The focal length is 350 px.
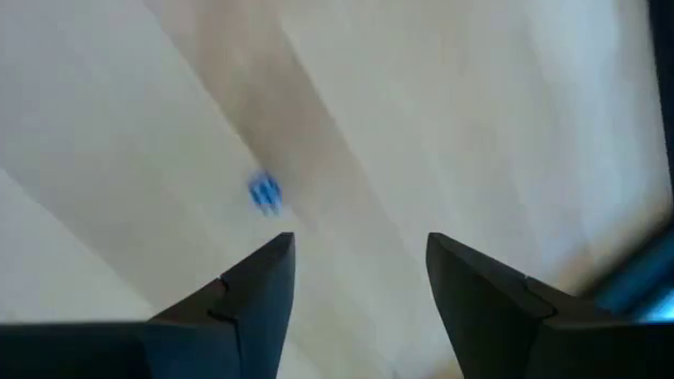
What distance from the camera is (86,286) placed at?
17.7cm

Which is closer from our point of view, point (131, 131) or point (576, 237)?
point (131, 131)

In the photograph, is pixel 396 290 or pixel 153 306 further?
pixel 396 290

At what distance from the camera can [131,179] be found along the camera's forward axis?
0.17 m

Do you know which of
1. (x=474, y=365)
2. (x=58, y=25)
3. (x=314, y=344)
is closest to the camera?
(x=474, y=365)

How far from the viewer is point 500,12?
0.714ft

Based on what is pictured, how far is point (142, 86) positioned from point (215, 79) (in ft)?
0.11

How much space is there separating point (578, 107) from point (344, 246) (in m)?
0.20

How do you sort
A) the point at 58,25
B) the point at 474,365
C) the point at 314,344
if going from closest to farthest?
the point at 474,365, the point at 58,25, the point at 314,344

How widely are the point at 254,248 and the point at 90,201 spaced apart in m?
0.09

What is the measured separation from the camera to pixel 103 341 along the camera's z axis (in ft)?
0.11

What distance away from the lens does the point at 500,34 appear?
221 millimetres

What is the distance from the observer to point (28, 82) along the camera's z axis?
0.15 meters

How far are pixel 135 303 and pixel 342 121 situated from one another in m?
0.15

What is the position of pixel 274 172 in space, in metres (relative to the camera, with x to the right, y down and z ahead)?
(-0.035, -0.009, 0.195)

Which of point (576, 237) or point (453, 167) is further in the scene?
point (576, 237)

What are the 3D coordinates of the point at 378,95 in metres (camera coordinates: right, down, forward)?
(0.024, -0.054, 0.205)

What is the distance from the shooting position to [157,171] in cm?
17.6

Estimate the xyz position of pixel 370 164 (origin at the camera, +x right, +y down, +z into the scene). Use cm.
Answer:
(2.0, -1.5, 21.3)

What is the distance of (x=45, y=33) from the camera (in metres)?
0.15

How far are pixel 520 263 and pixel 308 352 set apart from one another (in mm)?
176

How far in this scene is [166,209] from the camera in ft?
0.59

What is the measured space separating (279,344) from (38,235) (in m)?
0.15
